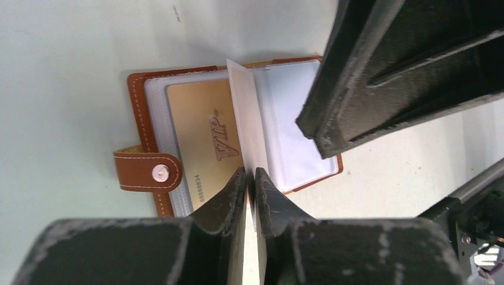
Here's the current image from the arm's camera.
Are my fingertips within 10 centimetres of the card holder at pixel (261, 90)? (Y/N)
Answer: Y.
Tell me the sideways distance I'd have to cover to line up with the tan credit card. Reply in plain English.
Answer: 3.1 centimetres left, roughly.
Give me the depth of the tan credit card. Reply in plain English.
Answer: It's about 15.7 centimetres away.
